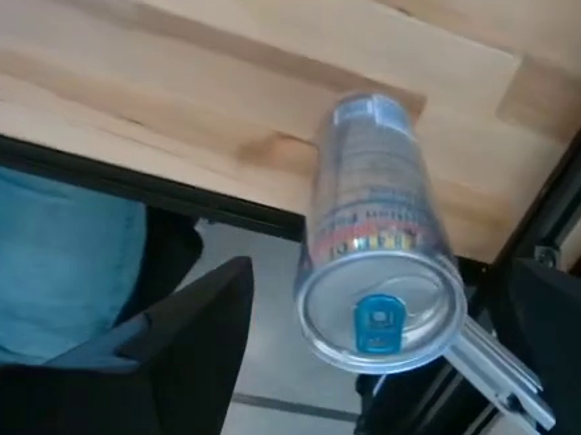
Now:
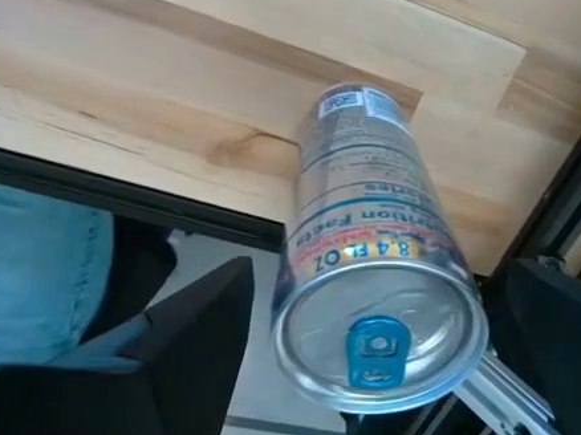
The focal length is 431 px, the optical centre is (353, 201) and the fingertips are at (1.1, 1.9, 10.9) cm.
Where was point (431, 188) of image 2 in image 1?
[428, 189]
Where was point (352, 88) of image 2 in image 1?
[364, 97]
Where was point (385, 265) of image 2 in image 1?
[383, 255]
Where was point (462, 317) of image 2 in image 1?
[447, 297]
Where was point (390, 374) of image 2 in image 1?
[390, 342]
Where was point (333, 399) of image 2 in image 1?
[344, 362]
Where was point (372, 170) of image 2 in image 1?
[376, 174]
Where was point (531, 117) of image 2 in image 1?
[528, 119]
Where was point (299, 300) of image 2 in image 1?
[316, 281]
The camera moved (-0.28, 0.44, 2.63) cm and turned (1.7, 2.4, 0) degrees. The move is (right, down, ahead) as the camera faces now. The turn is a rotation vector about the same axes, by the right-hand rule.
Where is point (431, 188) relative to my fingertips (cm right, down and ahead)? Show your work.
Match in image 1: (428, 189)
Lens distortion: small
Corrected for the turn = (428, 189) rotated by (-1.7, -2.4, 0) degrees = (409, 202)
Disparity in x = 409 - 431 = -22 px
Pixels from centre = 409 - 353 = 56 px
Depth = (focal length * move right - pixels from centre * move ahead) / disparity = (431 * (-0.28) - 56 * 2.63) / (-22) = (-120.68 - 147.28) / (-22) = -267.96 / (-22) = 12.2 cm
Right of the camera = (x - centre x) * depth / focal length = (431 - 353) * 12.2 / 431 = 2.2 cm
Down from the camera = (y - centre y) * depth / focal length = (188 - 201) * 12.2 / 431 = -0.4 cm
Offset = (right, down, depth) - fingertips = (2.2, -0.4, 12.2) - (1.1, 1.9, 10.9) = (1.1, -2.3, 1.3) cm
Between the fingers? no
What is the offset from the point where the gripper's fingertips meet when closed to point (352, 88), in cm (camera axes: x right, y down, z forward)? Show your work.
Match in image 1: (364, 97)
Lens distortion: small
Corrected for the turn = (364, 97) rotated by (-1.7, -2.4, 0) degrees = (346, 110)
Disparity in y = 110 - 88 = 22 px
Pixels from centre = 110 - 201 = -91 px
Depth = (focal length * move down - pixels from centre * move ahead) / disparity = (431 * 0.44 - (-91) * 2.63) / 22 = (189.64 - (-239.33)) / 22 = 428.97 / 22 = 19.5 cm
Right of the camera = (x - centre x) * depth / focal length = (352 - 353) * 19.5 / 431 = 0.0 cm
Down from the camera = (y - centre y) * depth / focal length = (88 - 201) * 19.5 / 431 = -5.1 cm
Offset = (right, down, depth) - fingertips = (0.0, -5.1, 19.5) - (1.1, 1.9, 10.9) = (-1.1, -7.0, 8.6) cm
Between the fingers? no
